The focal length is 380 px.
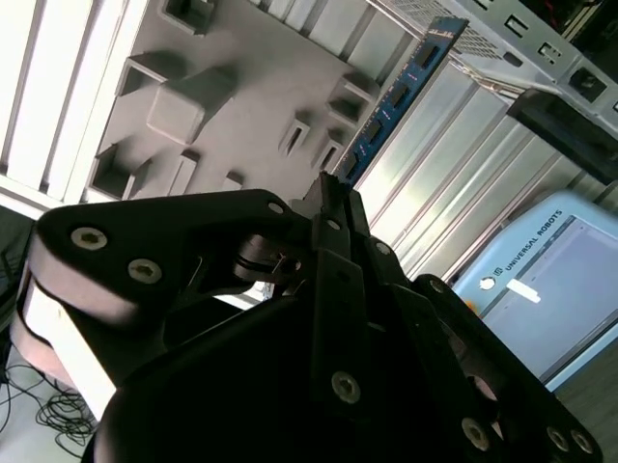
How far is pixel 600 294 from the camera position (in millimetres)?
442

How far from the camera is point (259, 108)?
0.349 metres

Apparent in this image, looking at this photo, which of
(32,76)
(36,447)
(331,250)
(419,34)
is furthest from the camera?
(36,447)

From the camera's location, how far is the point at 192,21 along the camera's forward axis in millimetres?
296

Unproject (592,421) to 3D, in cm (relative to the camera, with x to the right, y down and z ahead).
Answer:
(144.3, 97.4, 191.9)

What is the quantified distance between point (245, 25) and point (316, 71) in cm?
7.0

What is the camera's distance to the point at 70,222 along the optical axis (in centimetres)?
7.4

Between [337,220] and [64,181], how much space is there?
37.2 centimetres

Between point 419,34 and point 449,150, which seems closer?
point 419,34

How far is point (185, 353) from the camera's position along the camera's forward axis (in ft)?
0.212

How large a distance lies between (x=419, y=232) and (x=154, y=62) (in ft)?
1.011

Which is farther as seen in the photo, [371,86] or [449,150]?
[449,150]

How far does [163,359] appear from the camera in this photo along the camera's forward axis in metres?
0.062

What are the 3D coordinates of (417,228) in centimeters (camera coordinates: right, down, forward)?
(12.1, -0.1, 42.1)

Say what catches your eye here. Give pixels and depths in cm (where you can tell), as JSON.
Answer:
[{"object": "ram", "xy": [395, 96], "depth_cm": 15.1}, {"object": "plate", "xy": [223, 87]}]

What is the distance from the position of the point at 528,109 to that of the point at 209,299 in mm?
219

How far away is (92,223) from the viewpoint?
0.077 meters

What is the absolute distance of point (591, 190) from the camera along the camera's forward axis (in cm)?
40.1
